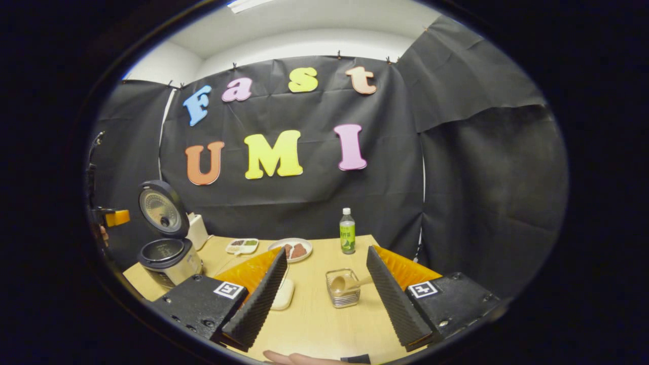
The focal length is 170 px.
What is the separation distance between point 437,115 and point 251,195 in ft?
3.996

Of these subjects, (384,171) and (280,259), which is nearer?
(280,259)

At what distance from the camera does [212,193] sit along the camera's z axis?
0.863m

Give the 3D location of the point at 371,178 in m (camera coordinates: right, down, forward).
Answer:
(0.287, -0.057, 0.954)

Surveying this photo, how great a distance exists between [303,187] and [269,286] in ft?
2.855

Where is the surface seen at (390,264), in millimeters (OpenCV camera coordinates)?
(51, 68, 104)

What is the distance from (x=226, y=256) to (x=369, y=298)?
0.623 m

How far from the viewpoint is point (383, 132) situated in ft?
3.059

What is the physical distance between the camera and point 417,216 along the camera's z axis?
3.133ft

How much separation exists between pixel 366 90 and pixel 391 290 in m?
1.191

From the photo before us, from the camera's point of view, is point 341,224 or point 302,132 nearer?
point 341,224

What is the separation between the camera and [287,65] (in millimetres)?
844

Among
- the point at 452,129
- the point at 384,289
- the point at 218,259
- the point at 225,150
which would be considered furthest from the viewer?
the point at 225,150

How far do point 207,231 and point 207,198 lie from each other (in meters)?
0.261

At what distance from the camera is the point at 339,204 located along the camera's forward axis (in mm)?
968

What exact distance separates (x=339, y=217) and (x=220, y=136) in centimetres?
97.5

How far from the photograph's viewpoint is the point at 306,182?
950 millimetres

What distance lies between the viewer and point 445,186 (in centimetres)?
73.1

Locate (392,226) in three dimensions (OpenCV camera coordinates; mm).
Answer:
(438, 295, 962)

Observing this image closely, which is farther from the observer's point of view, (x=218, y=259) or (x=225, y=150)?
(x=225, y=150)

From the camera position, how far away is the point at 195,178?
2.724 feet

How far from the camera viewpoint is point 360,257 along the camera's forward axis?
1.935 feet

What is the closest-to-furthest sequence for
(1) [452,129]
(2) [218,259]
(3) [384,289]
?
1. (3) [384,289]
2. (2) [218,259]
3. (1) [452,129]
